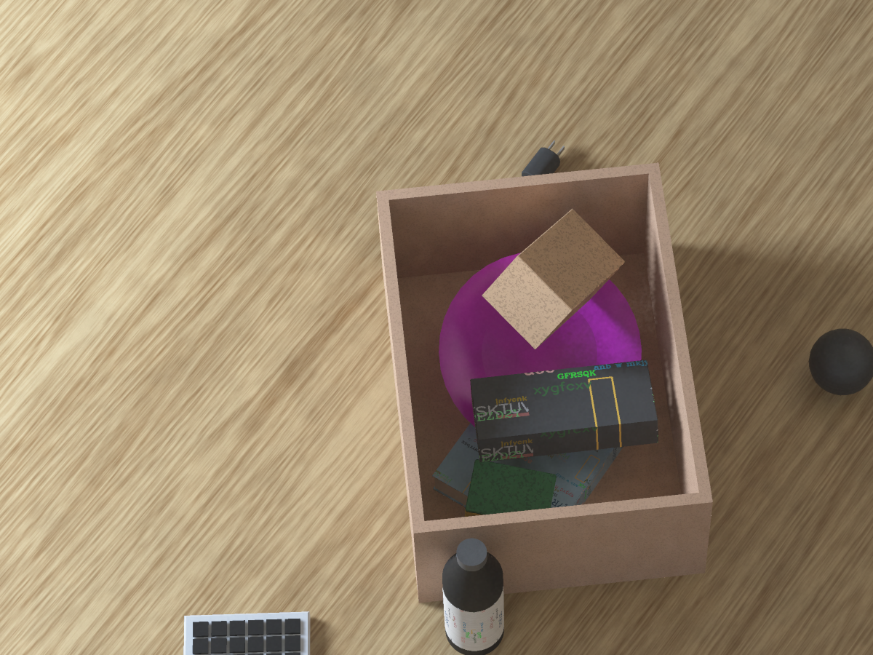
How far is the charger at 543,161 from me, looking through this camera, in meters?
3.59 m.
Quick check: how far is the box at 553,278 from the ball at 842,362, in meters?
0.33 m.
Does the ball at 842,362 fall at a range of less than 6.3 m from the camera?
Yes.
Estimate depth: the sponge at 508,489. In meters, please.
3.34 m.
please estimate depth for the box at 553,278
In meters, please.
3.32 m.
What is the distance between the camera and point 612,328, in meters?
3.43 m.
